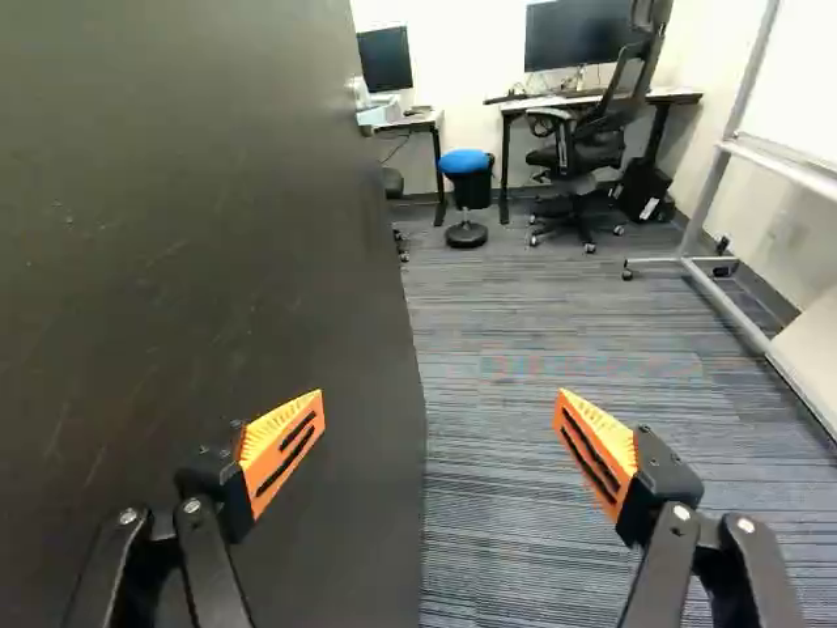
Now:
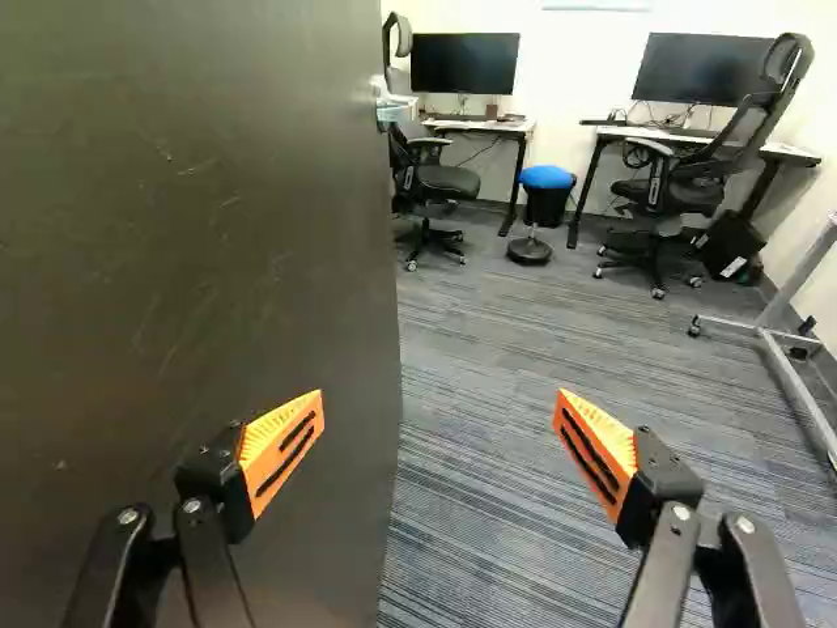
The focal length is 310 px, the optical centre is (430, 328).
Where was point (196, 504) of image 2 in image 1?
on the gripper
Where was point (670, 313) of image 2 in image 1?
[603, 263]
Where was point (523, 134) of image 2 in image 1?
[433, 123]
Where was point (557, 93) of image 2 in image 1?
[456, 78]
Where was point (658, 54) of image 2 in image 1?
[539, 24]
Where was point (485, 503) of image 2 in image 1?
[471, 484]
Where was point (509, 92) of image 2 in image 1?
[410, 85]
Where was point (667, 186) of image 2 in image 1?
[573, 147]
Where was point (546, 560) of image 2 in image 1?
[535, 520]
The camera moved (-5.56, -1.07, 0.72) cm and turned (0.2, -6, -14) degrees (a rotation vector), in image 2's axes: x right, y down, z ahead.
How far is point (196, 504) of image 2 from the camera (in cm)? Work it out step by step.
Match in image 1: it moves with the camera, so can't triangulate
Estimated depth ~ 10.3 cm
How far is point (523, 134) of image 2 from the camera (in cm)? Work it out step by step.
Match in image 1: (433, 123)
Lens distortion: small
Without the rotation = (433, 123) rotated by (-0.2, 6, 14) degrees = (515, 132)
Disparity in x = 515 - 523 = -8 px, too small to triangulate
Estimated depth ~ 208.1 cm
